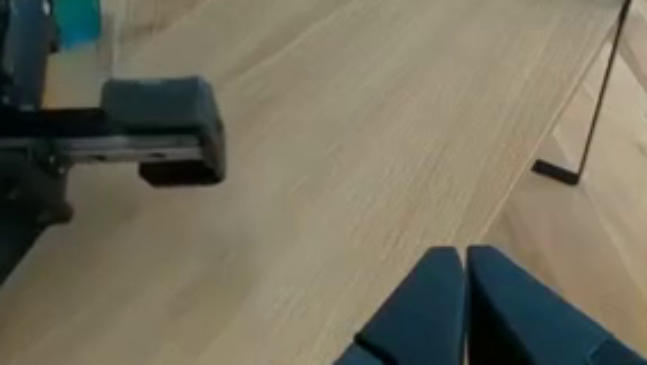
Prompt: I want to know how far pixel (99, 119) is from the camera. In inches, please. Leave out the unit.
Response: 9.8

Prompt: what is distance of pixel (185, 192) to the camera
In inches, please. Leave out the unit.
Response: 12.2

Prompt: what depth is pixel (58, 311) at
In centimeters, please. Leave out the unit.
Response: 27.6

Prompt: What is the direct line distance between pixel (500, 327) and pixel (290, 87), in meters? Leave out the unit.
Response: 0.278

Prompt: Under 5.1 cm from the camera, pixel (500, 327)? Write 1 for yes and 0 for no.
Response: 0

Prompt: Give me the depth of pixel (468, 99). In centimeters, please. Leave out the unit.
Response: 33.7

